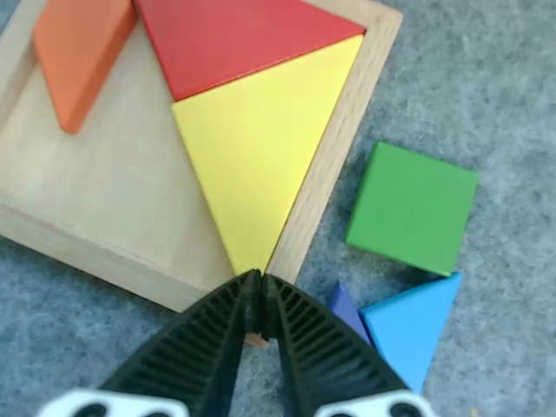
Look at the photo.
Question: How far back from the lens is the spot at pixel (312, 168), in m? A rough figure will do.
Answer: 0.13 m

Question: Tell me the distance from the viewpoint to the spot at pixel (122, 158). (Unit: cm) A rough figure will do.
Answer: 13 cm

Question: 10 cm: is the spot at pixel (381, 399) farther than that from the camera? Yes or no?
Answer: No

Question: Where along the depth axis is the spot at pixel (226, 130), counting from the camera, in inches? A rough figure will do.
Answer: 5 in

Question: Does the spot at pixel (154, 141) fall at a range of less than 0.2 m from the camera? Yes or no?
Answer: Yes

